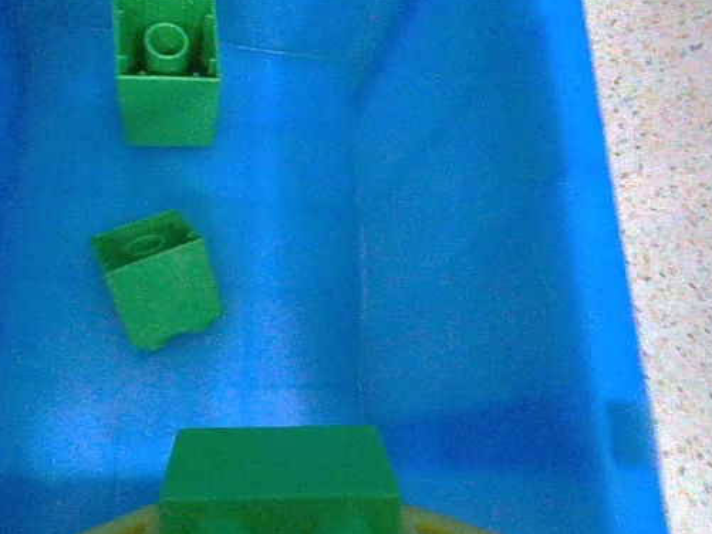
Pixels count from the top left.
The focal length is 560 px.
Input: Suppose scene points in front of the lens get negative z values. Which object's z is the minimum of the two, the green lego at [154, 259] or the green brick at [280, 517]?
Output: the green lego
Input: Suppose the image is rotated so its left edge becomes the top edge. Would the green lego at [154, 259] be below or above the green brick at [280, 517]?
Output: above
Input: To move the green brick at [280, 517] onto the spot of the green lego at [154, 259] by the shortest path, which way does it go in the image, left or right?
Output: left
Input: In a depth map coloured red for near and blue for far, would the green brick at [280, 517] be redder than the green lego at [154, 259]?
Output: yes
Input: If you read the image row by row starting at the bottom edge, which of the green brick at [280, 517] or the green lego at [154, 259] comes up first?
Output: the green brick
